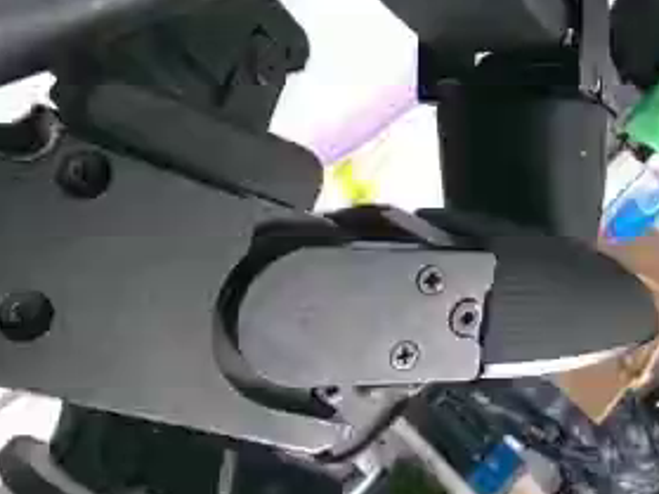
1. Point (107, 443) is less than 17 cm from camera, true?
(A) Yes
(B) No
(B)
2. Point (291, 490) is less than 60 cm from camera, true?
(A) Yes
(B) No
(A)
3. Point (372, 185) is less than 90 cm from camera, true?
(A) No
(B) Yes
(B)
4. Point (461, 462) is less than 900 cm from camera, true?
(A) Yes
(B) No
(A)
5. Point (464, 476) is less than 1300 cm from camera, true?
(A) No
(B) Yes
(B)
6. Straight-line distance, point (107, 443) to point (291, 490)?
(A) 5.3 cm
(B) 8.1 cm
(B)
